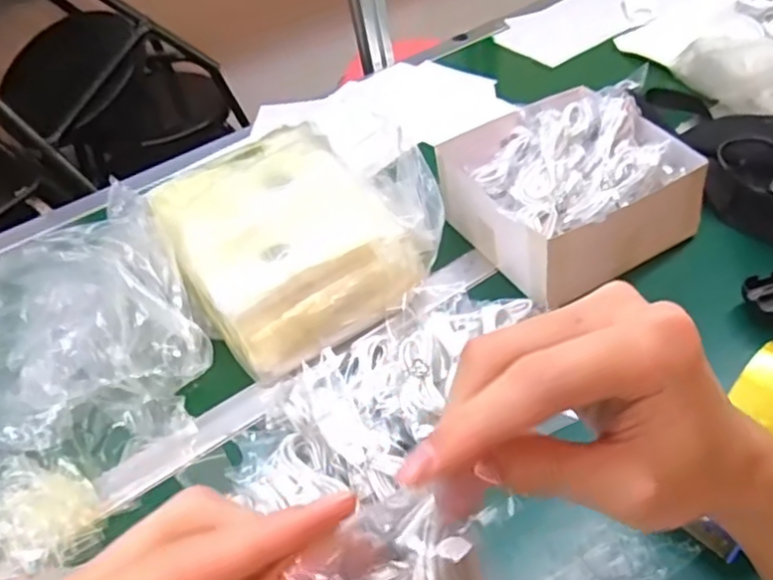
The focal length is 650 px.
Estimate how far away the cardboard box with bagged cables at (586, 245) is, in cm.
68.2
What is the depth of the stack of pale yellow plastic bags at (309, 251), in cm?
64.4
